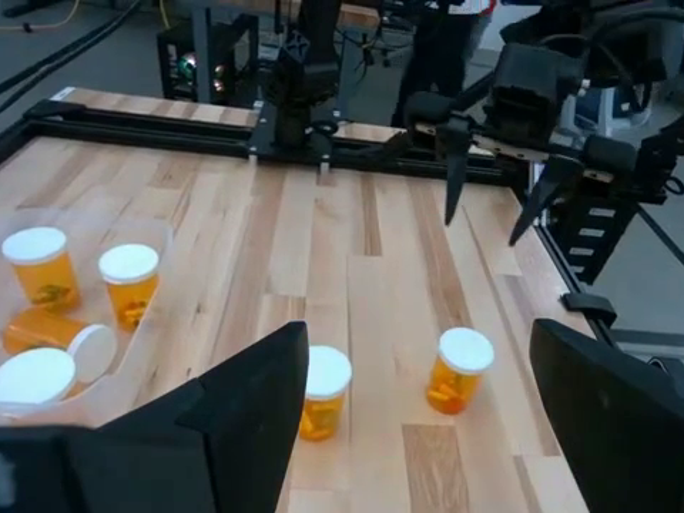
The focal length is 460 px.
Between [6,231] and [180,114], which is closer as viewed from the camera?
[6,231]

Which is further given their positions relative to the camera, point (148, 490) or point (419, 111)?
point (419, 111)

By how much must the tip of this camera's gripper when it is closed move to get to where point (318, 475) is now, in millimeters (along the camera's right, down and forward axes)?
(-37, 142, 234)

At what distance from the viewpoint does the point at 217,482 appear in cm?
6.3

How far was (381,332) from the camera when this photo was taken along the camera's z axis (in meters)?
0.462

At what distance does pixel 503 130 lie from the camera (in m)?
0.369

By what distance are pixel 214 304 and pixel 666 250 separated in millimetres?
2536

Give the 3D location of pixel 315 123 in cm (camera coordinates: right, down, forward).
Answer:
(-3.9, -20.5, 71.8)

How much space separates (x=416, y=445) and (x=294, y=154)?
1.561ft

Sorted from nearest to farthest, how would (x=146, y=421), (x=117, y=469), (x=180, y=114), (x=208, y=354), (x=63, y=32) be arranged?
(x=117, y=469) < (x=146, y=421) < (x=208, y=354) < (x=180, y=114) < (x=63, y=32)

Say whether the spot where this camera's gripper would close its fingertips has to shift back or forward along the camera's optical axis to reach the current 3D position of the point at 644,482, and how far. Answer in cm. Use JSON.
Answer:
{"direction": "back", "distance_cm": 4.3}

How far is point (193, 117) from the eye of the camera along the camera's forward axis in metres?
0.808

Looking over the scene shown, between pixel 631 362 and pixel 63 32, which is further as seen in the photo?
pixel 63 32

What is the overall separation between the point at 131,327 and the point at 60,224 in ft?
0.651

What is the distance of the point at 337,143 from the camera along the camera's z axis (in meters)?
0.757

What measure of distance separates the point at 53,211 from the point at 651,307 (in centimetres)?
213.3

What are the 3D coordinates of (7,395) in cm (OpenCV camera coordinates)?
(-20.1, 8.4, 29.4)

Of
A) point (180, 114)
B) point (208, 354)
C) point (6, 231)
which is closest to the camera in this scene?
point (208, 354)

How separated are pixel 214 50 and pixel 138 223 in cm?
181.5

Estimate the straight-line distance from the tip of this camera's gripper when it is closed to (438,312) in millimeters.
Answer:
397

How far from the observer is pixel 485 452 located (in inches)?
14.44

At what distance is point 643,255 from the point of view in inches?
86.06

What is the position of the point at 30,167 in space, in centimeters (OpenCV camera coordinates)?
(-40.3, -11.6, 63.3)

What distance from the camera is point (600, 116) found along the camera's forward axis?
207.1cm

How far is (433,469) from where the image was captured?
352 mm

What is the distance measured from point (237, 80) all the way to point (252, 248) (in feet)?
8.468

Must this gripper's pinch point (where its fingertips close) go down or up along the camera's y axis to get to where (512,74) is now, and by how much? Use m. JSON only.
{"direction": "up", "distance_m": 0.152}
